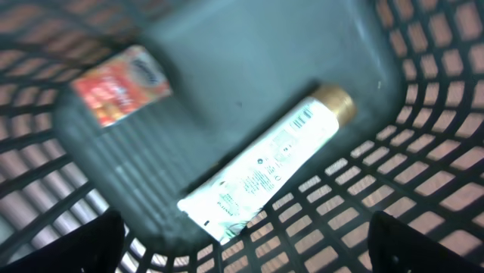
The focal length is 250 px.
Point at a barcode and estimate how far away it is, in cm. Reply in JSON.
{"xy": [305, 116], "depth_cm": 24.8}
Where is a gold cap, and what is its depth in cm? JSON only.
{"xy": [330, 94], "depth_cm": 25.6}
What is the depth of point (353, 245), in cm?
19.0
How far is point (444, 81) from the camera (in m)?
0.237
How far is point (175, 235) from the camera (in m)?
0.296
